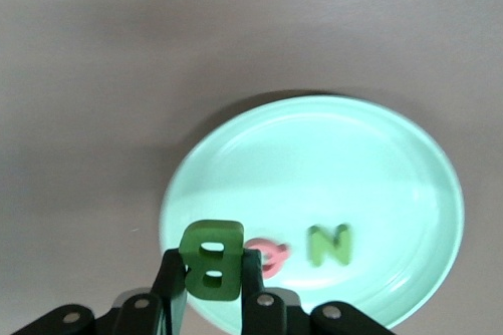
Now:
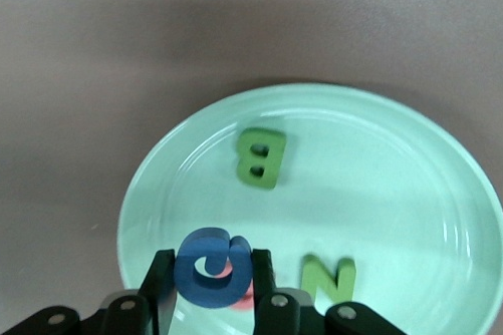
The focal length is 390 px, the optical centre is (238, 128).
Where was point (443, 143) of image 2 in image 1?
[406, 128]
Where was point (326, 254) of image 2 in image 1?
[327, 223]
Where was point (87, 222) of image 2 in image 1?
[128, 225]
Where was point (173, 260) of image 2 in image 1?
on the gripper
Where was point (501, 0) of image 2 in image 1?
[437, 16]
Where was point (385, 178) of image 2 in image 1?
[366, 158]
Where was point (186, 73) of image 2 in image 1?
[201, 95]
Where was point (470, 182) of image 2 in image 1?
[429, 154]
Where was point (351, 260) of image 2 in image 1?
[347, 226]
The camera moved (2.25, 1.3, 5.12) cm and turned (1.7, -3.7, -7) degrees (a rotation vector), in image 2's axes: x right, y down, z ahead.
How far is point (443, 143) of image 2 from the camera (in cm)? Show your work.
In image 1: (406, 128)
Lens distortion: small
Without the rotation = (406, 128) rotated by (-1.7, 3.7, 7) degrees = (435, 162)
Parallax in y = 162 - 143 = 19 px
Pixels from centre = 162 - 128 = 34 px
Depth = (focal length × move down - pixels from centre × move ahead) / parallax = (390 × 1.3 - 34 × 5.12) / 19 = (507 - 174.08) / 19 = 332.92 / 19 = 17.5 cm
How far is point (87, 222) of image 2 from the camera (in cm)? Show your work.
In image 1: (128, 225)
Lens distortion: small
Without the rotation = (128, 225) rotated by (-1.7, 3.7, 7) degrees = (142, 223)
Parallax in x = 142 - 87 = 55 px
Pixels from centre = 142 - 238 = -96 px
Depth = (focal length × move right - pixels from centre × move ahead) / parallax = (390 × 2.25 - (-96) × 5.12) / 55 = (877.5 - (-491.52)) / 55 = 1369.02 / 55 = 24.9 cm
